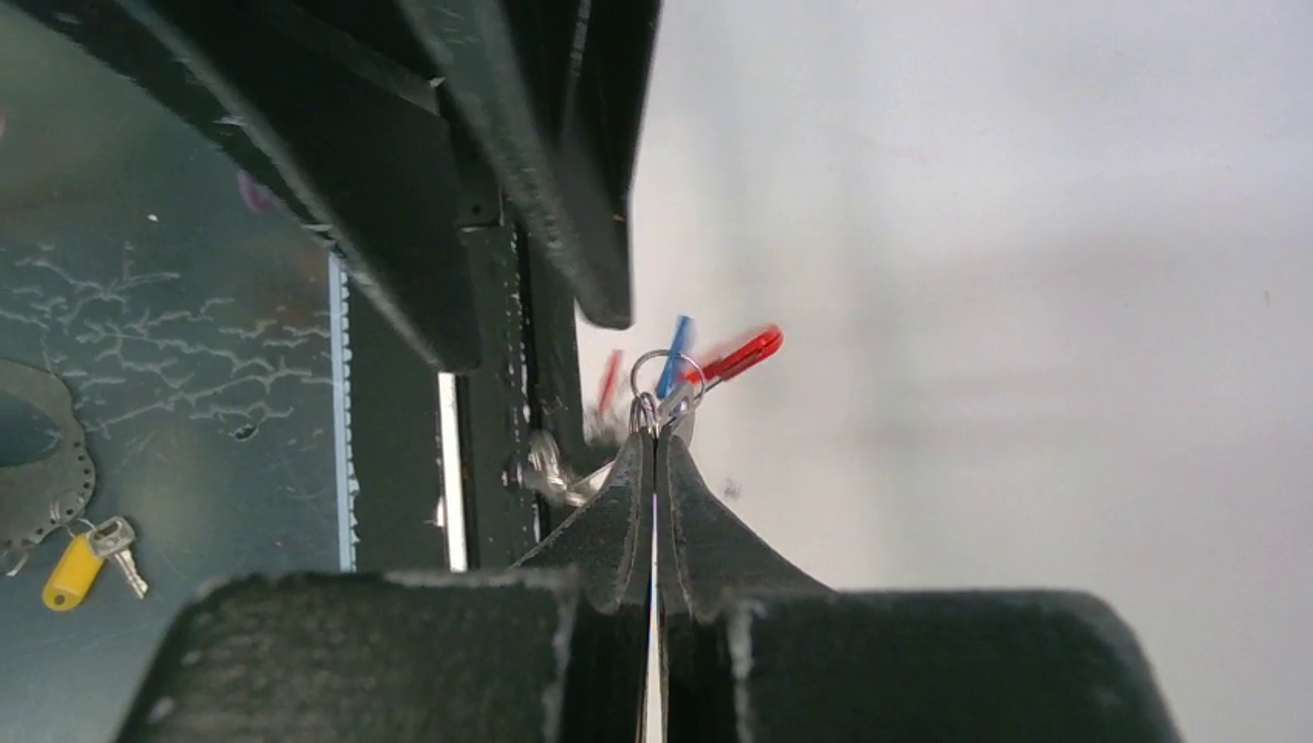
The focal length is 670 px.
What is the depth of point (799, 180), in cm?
49.6
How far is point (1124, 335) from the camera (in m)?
0.494
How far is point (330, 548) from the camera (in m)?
0.427
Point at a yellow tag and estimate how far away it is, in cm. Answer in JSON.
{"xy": [75, 573], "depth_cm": 41.1}
